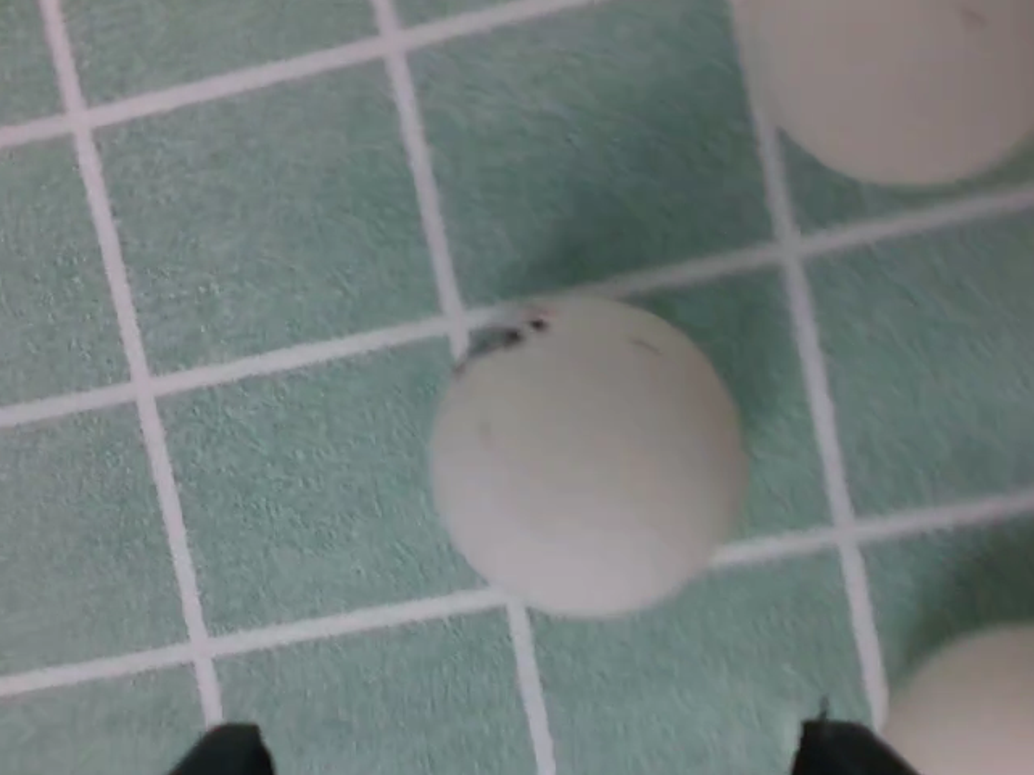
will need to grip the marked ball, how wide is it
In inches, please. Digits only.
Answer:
1.6
